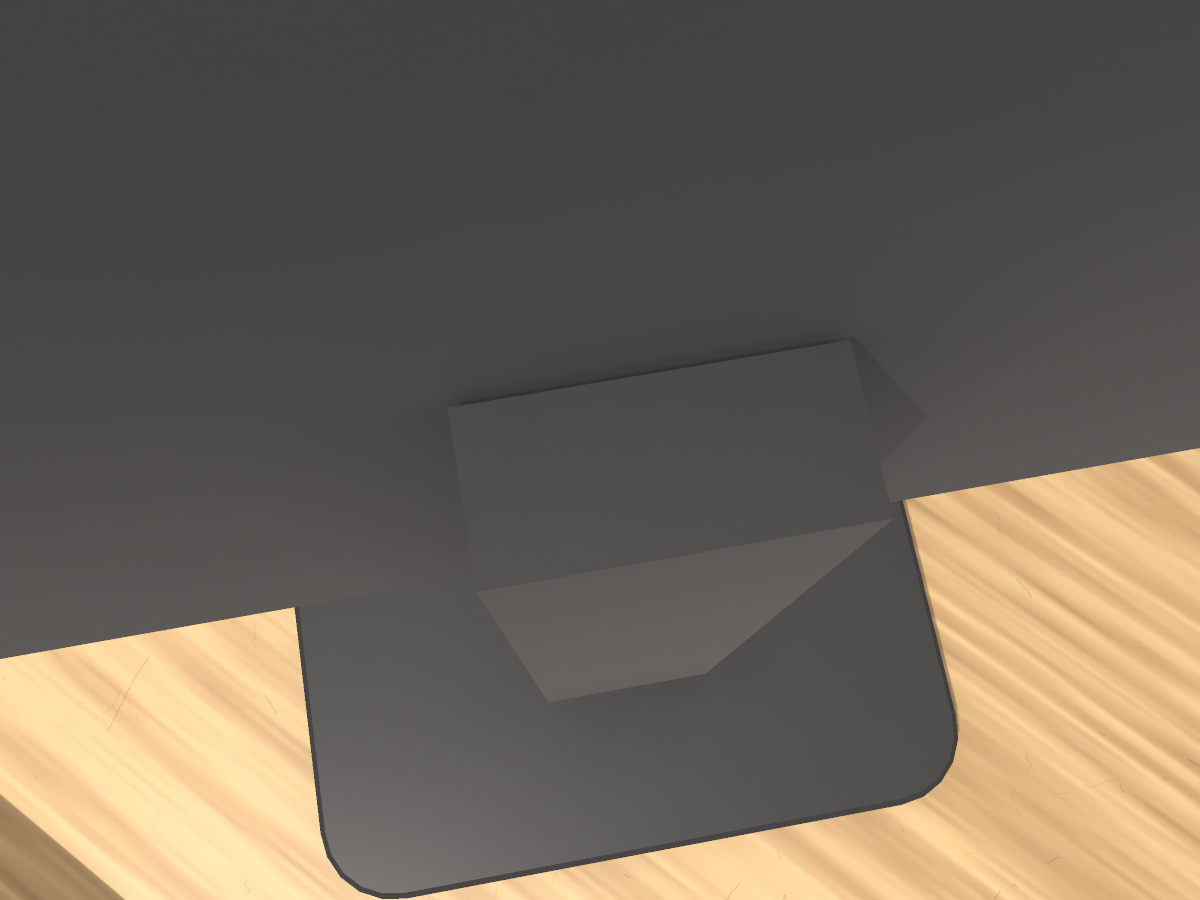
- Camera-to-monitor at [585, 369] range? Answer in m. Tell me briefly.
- Depth: 0.161 metres.
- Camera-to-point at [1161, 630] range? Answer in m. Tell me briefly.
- Depth: 0.434 metres.
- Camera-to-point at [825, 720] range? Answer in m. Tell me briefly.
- Depth: 0.415 metres.
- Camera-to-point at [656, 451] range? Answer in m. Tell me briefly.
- Depth: 0.160 metres.
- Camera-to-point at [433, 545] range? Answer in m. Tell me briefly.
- Depth: 0.256 metres.
